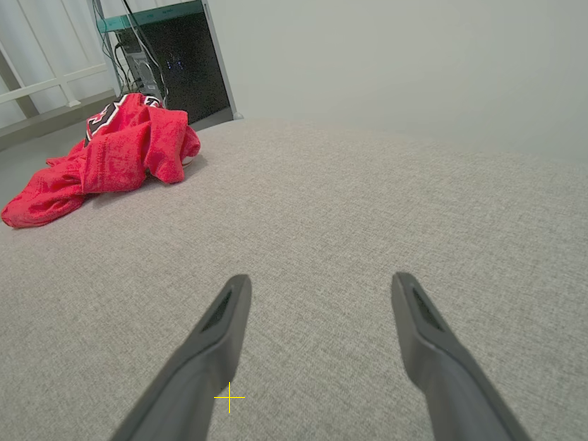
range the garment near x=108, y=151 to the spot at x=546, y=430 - 37.6 cm
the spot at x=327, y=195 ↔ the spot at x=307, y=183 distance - 3.2 cm
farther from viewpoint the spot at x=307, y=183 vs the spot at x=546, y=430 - the spot at x=307, y=183
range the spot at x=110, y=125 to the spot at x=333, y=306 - 33.5 cm
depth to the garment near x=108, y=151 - 34.1 cm
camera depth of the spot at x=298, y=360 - 16.2 cm
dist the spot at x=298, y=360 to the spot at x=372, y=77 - 57.6 cm
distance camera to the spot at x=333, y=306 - 18.4 cm
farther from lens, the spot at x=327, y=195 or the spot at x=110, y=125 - the spot at x=110, y=125
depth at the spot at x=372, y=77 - 62.0 cm
